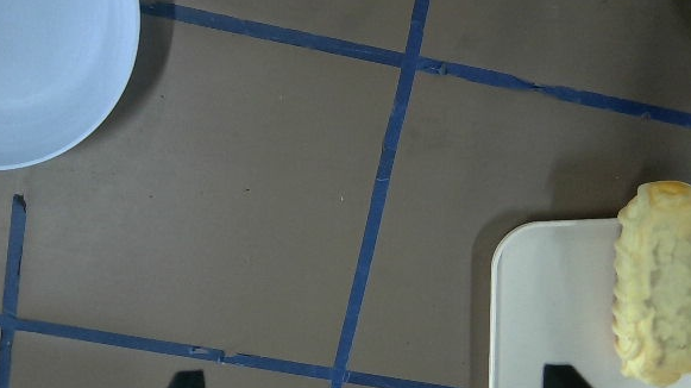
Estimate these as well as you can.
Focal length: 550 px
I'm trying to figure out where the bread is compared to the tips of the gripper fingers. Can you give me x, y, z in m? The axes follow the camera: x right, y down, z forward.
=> 0.206, -0.013, 0.201
